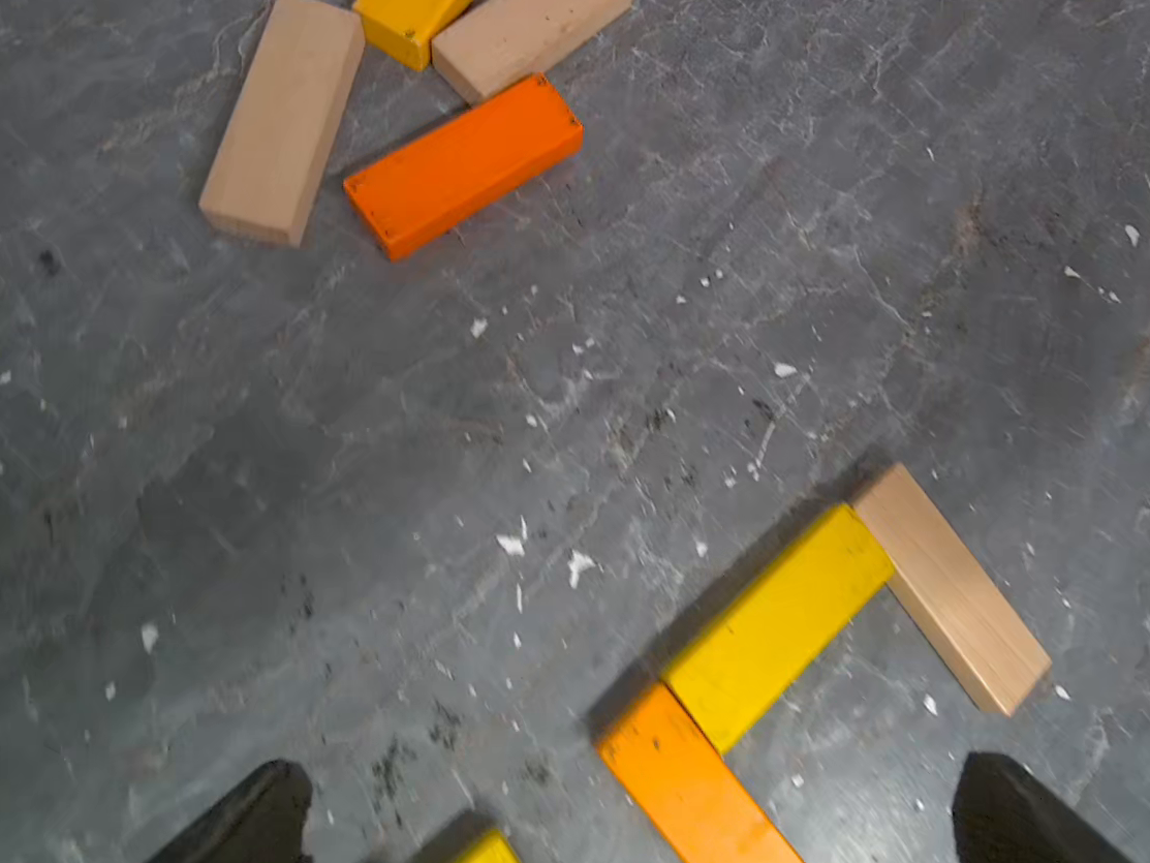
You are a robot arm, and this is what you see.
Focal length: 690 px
What's the overall length of the bright orange wooden bar seen at (465,165)? (Unit: centimeters) Reply in plain English.

It comes to about 9.0 centimeters.

teleop here, will the bright orange wooden bar seen at (465,165) fit between the pads at 2 centimeters open?

no

Distance of the bright orange wooden bar seen at (465,165) from the lens? (Unit: centimeters) Reply in plain English.

Depth: 26.0 centimeters.

